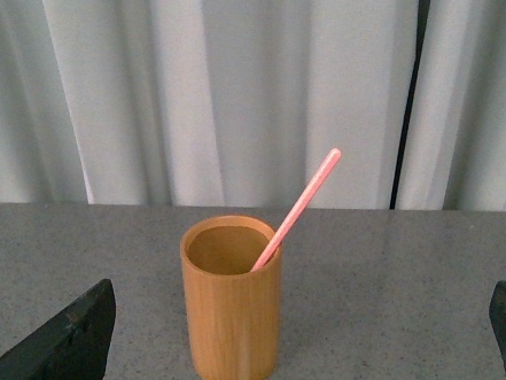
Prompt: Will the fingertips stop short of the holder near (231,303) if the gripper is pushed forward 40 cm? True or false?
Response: False.

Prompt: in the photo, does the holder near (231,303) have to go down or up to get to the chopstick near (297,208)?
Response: Up.

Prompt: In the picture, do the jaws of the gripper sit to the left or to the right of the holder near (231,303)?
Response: Right.

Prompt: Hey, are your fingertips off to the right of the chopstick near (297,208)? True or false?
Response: False.

